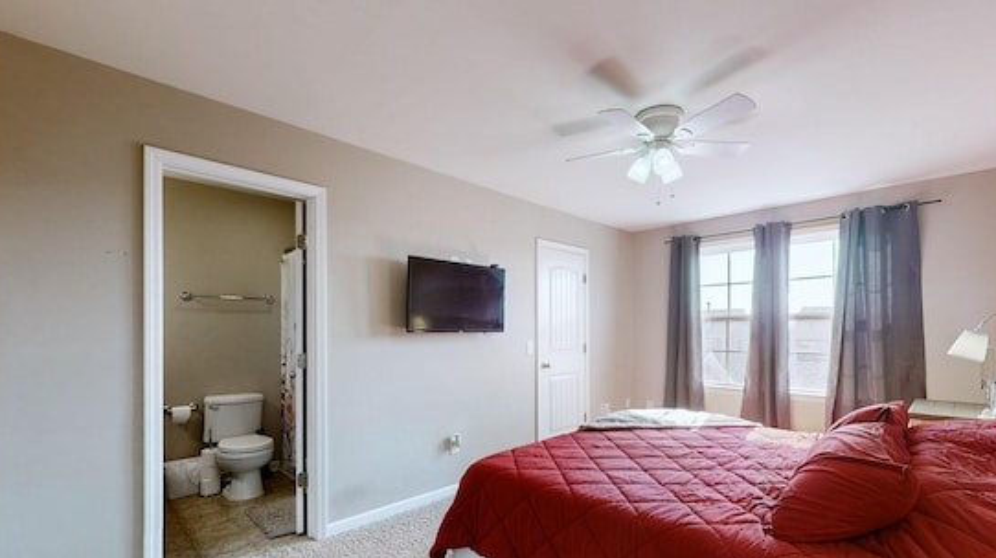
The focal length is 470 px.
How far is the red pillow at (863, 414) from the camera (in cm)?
203.5
